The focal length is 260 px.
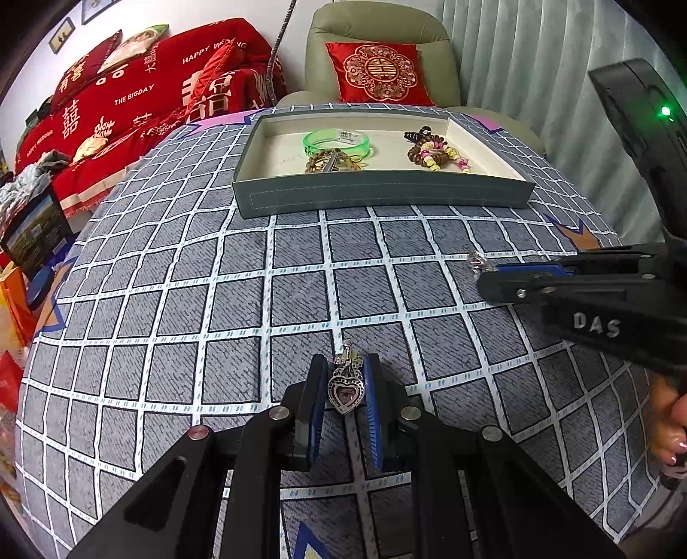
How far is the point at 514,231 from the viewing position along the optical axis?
203 millimetres

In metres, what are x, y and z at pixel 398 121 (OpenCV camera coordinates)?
(0.076, -0.255, 0.326)

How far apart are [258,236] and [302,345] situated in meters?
0.095

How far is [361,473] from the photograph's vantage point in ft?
0.322

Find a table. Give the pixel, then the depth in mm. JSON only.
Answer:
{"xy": [172, 301], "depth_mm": 149}

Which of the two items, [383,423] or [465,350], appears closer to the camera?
[383,423]

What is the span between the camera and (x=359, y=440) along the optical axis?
0.108 metres

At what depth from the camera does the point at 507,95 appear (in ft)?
2.534

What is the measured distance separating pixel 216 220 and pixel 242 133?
247 mm

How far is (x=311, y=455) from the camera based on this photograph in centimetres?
6.4

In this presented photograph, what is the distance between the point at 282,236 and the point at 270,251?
0.016 m

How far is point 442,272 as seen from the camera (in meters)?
0.170

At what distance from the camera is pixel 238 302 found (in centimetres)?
15.1

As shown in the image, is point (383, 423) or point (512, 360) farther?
point (512, 360)

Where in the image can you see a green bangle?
[335,142]

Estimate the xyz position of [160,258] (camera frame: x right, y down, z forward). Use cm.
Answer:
(-14.9, -2.9, 17.3)

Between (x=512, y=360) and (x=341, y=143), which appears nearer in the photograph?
(x=512, y=360)

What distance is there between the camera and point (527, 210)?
232mm

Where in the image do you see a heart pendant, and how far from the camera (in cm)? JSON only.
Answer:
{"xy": [344, 394], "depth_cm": 11.7}

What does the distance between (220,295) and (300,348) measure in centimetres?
6.4

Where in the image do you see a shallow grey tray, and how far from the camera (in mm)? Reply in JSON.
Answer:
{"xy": [378, 198], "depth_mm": 204}
